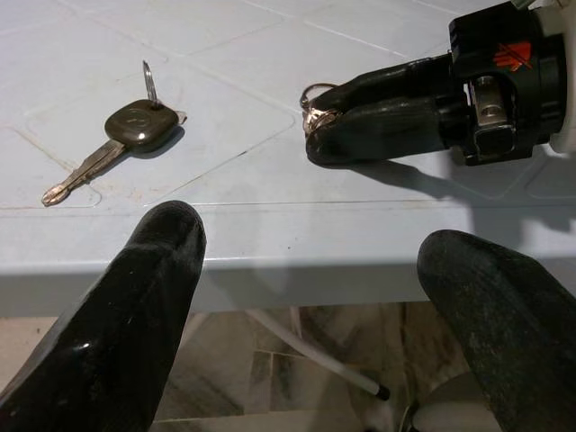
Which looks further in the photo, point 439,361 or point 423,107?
point 439,361

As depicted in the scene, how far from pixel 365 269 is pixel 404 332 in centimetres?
82.8

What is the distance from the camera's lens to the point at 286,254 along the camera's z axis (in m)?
0.153

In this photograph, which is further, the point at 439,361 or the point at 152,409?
the point at 439,361

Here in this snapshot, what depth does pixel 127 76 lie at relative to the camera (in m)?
0.238

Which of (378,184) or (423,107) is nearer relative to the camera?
(423,107)

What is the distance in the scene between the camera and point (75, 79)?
23.4cm

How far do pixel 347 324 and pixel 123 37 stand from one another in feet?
2.611

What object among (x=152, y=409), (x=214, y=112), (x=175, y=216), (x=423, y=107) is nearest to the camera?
(x=152, y=409)

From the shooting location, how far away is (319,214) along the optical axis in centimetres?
16.7

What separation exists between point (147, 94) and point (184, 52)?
2.31 inches

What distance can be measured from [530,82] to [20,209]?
0.213 metres

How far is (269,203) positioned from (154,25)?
21.7 centimetres

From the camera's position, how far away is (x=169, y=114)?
0.638 feet

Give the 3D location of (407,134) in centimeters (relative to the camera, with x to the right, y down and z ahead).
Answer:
(5.1, -3.7, 16.0)

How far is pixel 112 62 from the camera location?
25.0cm

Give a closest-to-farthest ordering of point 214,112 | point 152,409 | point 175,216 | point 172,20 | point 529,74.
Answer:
point 152,409 → point 175,216 → point 529,74 → point 214,112 → point 172,20

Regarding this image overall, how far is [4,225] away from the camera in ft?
0.517

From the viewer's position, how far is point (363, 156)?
0.588 feet

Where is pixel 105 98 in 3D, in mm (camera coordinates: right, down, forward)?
(-113, -74, 221)

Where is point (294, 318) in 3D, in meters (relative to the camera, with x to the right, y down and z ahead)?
(0.011, 0.247, 0.911)

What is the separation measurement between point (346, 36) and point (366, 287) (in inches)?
8.66

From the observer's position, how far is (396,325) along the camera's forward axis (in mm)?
911
